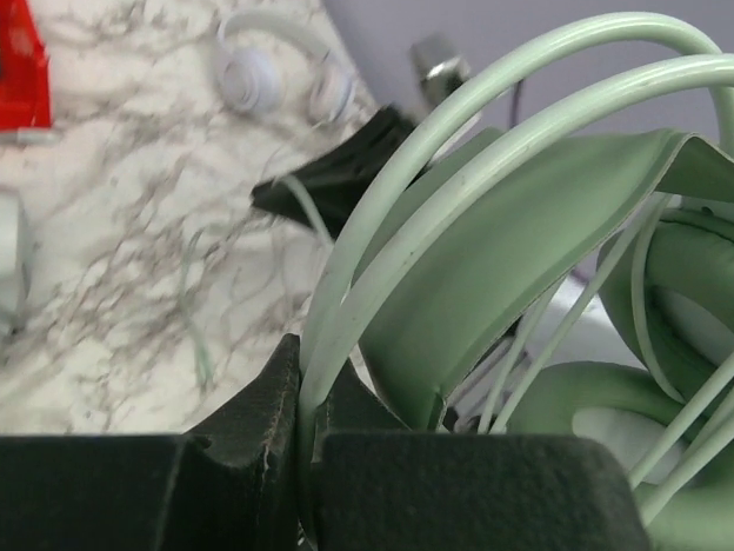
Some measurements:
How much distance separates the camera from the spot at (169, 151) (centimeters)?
59.0 cm
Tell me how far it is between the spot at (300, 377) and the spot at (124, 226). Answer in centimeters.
49.5 cm
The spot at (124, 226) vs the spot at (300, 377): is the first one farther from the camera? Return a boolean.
True
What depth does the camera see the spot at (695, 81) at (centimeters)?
9.1 cm
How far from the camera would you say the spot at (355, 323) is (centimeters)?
9.6 cm
